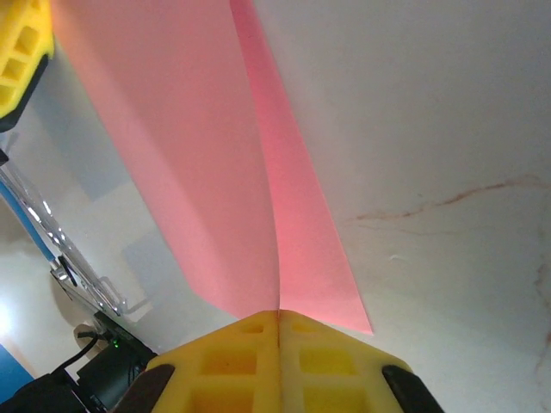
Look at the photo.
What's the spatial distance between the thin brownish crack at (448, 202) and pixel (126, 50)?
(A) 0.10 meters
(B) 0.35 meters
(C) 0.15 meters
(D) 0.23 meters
(A)
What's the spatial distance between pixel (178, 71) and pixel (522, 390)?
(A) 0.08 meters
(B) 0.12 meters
(B)
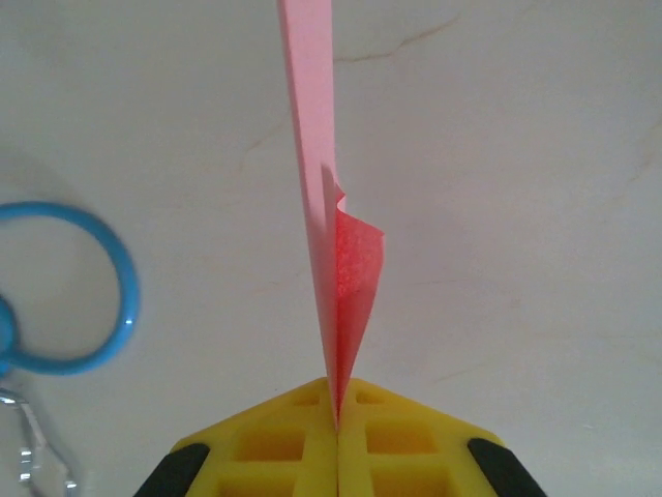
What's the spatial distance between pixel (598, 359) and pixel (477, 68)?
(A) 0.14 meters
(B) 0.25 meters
(A)
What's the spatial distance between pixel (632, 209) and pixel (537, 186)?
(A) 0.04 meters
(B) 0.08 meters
(A)
